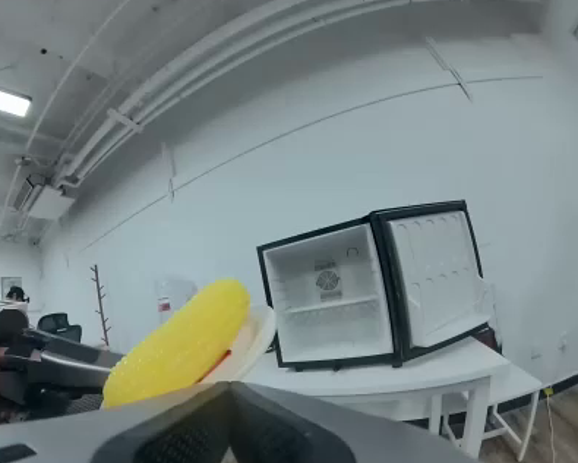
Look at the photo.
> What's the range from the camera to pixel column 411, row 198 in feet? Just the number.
4.4
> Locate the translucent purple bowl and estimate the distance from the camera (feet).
Not in the image.
